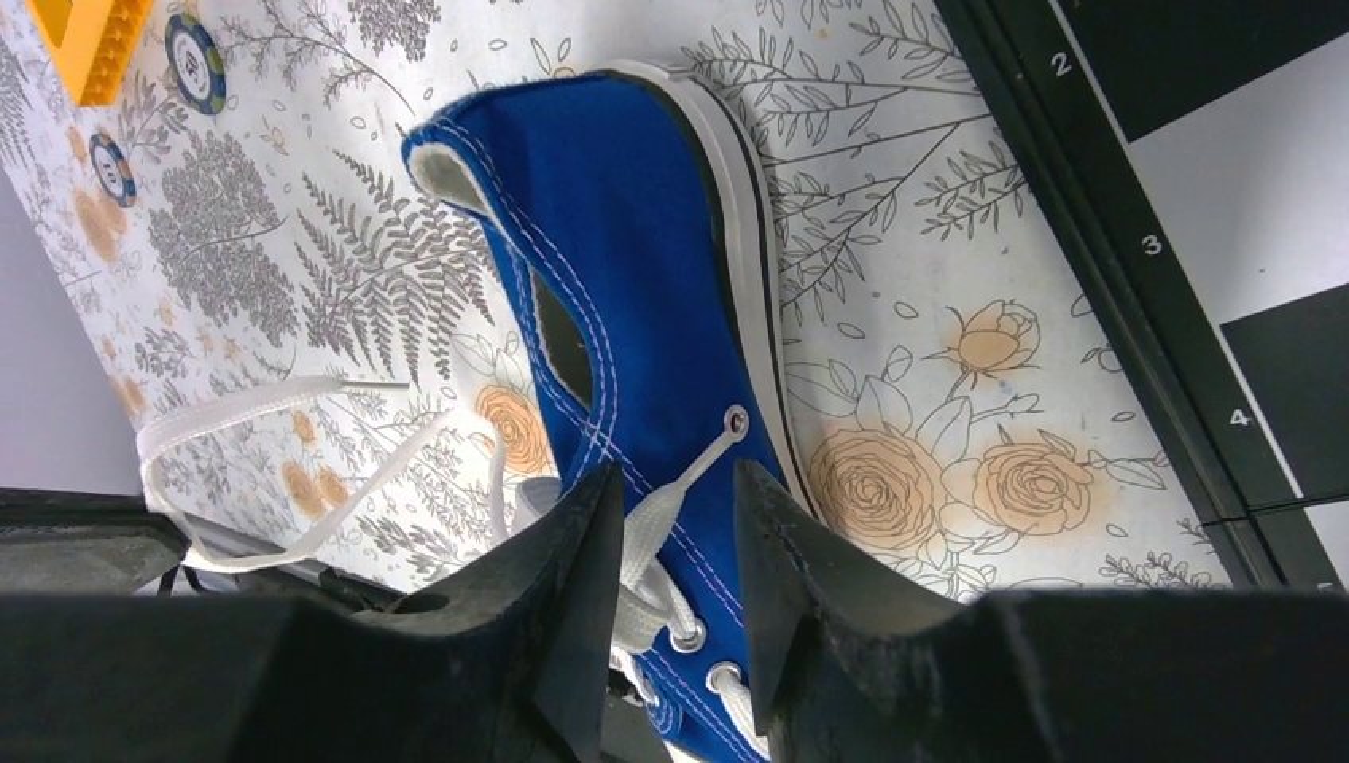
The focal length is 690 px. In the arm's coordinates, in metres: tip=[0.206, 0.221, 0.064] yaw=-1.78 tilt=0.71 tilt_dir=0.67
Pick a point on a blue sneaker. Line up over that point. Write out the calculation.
Blue sneaker: at (602, 170)
Where the gripper would land: (704, 452)
Offset right in the image ≈ -0.023 m
Offset up in the image ≈ 0.062 m
Image right, in the arm's axes = (cos(yaw), sin(yaw)) = (cos(-1.78), sin(-1.78)) = (-0.208, -0.978)
Image up, in the arm's axes = (-sin(yaw), cos(yaw)) = (0.978, -0.208)
Move = offset right * image right + offset up * image up = -0.023 * (-0.208, -0.978) + 0.062 * (0.978, -0.208) = (0.065, 0.010) m
New position = tip + move = (0.206, 0.221) + (0.065, 0.010) = (0.271, 0.231) m
Distance to move = sqrt(0.065^2 + 0.010^2) = 0.066 m
Already lined up (within 0.02 m)? 0.066 >= 0.02, so no
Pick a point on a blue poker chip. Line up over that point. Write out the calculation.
Blue poker chip: at (105, 154)
Where the gripper would land: (704, 452)
Offset right in the image ≈ -0.416 m
Offset up in the image ≈ 0.037 m
Image right, in the arm's axes = (cos(yaw), sin(yaw)) = (cos(-1.78), sin(-1.78)) = (-0.208, -0.978)
Image up, in the arm's axes = (-sin(yaw), cos(yaw)) = (0.978, -0.208)
Move = offset right * image right + offset up * image up = -0.416 * (-0.208, -0.978) + 0.037 * (0.978, -0.208) = (0.123, 0.399) m
New position = tip + move = (0.206, 0.221) + (0.123, 0.399) = (0.329, 0.620) m
Distance to move = sqrt(0.123^2 + 0.399^2) = 0.418 m
Already lined up (within 0.02 m)? 0.418 >= 0.02, so no
